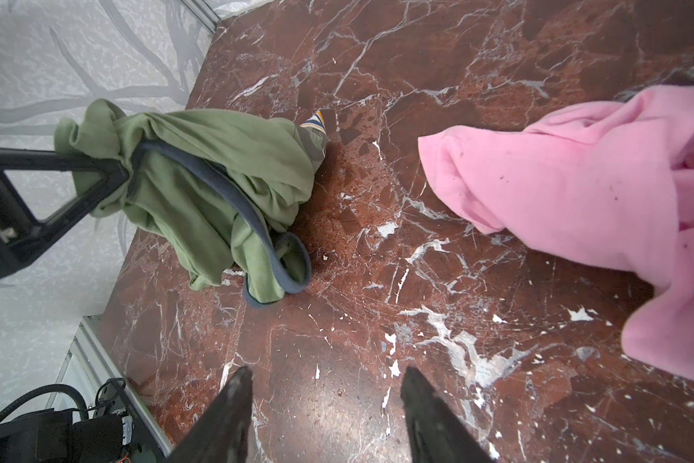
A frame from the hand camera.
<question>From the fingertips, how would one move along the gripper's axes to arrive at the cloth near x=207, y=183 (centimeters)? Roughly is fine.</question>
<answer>9 cm left, 2 cm up, 16 cm forward</answer>
